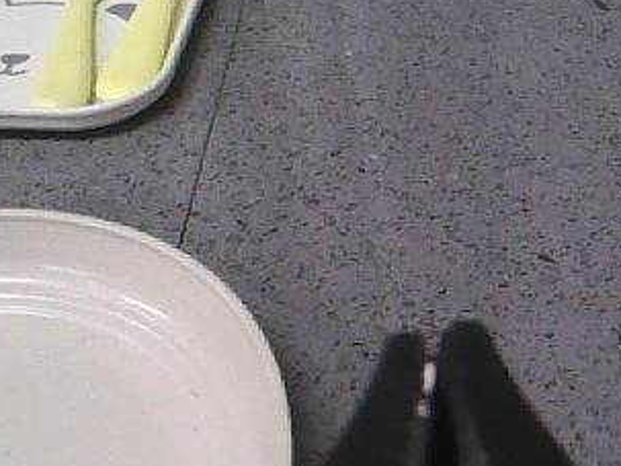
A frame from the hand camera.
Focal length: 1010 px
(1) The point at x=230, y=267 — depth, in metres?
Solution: 0.341 metres
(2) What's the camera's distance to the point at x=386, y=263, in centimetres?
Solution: 33.8 centimetres
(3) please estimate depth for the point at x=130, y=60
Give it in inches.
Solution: 16.4 inches
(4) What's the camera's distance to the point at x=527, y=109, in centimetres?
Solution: 39.7 centimetres
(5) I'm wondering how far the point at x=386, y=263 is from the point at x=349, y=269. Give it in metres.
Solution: 0.012 metres
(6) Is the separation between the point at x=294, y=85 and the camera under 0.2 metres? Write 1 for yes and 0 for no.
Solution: 0
